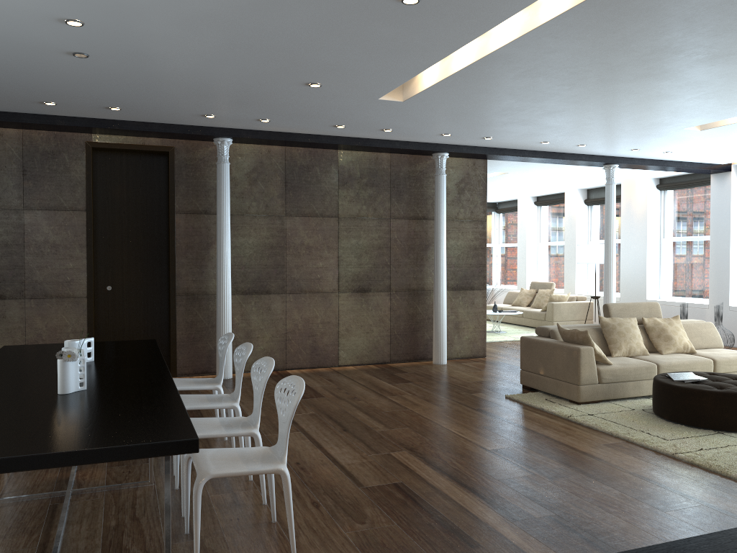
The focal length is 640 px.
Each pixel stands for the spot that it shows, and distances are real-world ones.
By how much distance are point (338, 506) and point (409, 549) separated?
67 centimetres

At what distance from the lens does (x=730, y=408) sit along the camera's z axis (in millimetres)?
5246

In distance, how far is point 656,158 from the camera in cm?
978

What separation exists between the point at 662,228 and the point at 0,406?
39.0ft

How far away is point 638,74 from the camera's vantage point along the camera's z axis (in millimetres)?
5348

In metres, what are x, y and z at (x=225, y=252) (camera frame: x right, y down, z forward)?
(-1.72, -0.29, 7.69)

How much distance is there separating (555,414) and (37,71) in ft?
17.8

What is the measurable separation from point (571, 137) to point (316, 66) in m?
4.26

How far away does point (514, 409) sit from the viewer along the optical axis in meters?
6.17

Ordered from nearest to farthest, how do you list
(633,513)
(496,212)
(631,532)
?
(631,532)
(633,513)
(496,212)

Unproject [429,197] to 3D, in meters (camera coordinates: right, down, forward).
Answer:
(0.86, -1.11, 8.99)

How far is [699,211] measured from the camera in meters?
11.5

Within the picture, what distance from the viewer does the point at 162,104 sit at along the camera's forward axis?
640 cm

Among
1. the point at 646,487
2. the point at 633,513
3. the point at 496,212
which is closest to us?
the point at 633,513

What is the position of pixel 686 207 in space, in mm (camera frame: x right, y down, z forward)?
(5874, -1271, 11799)

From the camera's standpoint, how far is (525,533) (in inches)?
133

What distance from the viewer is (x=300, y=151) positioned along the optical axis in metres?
8.30

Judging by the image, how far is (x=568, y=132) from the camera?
7782mm

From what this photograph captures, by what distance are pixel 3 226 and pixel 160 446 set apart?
18.9ft

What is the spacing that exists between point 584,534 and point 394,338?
5570mm

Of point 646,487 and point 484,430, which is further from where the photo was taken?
point 484,430

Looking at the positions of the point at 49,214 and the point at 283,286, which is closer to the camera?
the point at 49,214

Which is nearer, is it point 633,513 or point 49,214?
point 633,513
